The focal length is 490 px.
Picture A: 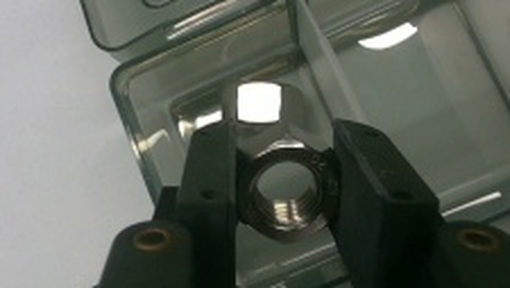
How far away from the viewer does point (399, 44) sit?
~150 mm

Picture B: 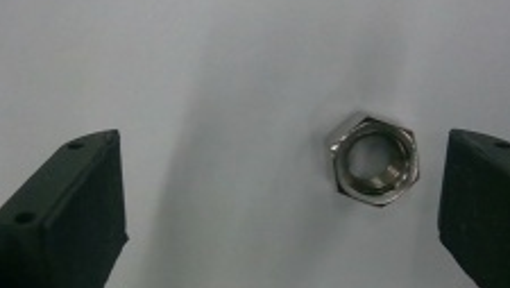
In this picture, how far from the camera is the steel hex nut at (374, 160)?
~124 mm

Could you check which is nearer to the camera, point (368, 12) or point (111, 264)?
point (111, 264)

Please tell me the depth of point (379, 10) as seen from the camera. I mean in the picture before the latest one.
~151 mm

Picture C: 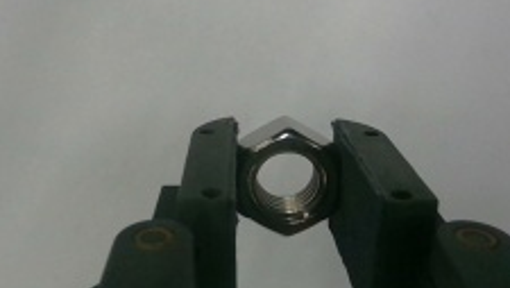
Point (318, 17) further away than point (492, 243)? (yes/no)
yes

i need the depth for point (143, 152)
~148 mm

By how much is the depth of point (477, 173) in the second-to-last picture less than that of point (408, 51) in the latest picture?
52 mm

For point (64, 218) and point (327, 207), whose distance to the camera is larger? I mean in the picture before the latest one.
point (327, 207)

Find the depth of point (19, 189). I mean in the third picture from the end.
~164 mm

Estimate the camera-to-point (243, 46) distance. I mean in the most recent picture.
~143 mm

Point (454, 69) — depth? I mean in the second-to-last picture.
~129 mm

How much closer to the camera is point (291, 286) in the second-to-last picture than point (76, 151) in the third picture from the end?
22 mm

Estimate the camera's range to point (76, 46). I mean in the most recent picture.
~145 mm

